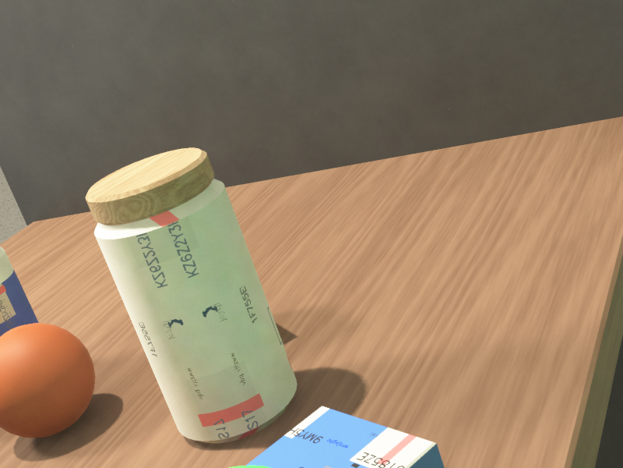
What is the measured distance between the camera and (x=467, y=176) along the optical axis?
73.8 centimetres

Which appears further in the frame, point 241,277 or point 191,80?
point 191,80

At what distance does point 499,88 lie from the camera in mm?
783

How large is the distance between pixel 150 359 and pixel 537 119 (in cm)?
44.2

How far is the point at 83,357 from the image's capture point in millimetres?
539

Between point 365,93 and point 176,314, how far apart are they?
434 millimetres

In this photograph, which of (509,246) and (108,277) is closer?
(509,246)

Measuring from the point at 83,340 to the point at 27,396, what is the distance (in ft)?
0.530

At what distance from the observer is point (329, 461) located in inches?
15.02

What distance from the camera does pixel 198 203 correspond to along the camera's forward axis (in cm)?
44.2

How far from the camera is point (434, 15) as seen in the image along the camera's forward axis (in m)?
0.777

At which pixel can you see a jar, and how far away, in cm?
(193, 295), 44.5 cm

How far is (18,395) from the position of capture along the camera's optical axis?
0.513m

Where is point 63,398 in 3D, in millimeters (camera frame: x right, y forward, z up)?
(-139, 522, -92)

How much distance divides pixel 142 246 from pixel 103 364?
8.39 inches

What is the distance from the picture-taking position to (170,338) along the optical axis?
0.453 metres

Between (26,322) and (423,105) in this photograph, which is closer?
(26,322)

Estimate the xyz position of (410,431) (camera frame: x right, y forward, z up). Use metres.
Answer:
(0.047, 0.436, -0.093)
